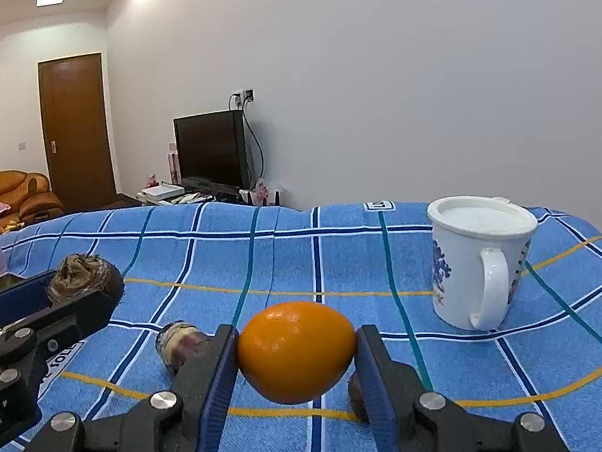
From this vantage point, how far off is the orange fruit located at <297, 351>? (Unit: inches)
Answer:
Somewhere near 4.1 in.
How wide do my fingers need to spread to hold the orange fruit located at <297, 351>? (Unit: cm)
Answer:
3.6 cm wide.
